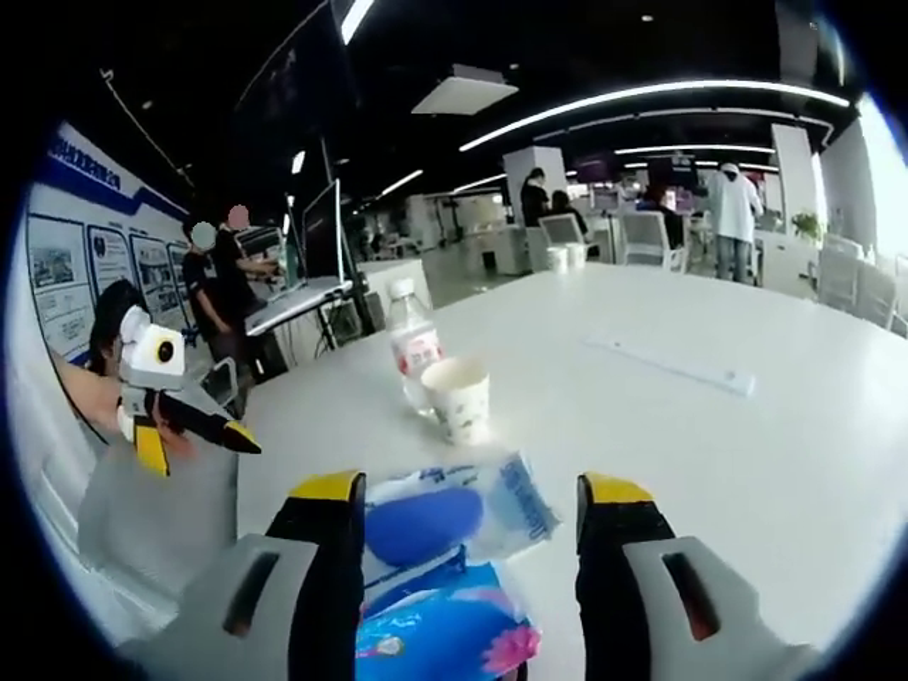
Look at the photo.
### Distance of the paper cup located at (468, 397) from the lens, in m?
0.282 metres

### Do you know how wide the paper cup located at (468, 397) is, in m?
0.059 metres

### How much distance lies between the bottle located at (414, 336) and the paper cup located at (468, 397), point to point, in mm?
100 millimetres

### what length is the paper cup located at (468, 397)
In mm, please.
94 millimetres

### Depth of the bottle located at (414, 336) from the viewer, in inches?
13.2 inches

